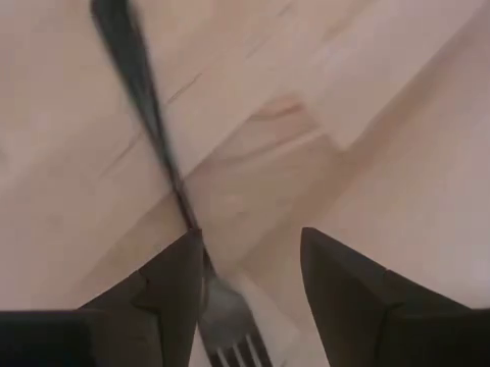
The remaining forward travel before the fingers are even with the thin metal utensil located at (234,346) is 0.021 m.
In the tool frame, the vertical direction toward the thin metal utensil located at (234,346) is down.
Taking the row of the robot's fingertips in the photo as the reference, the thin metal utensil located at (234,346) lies below it.
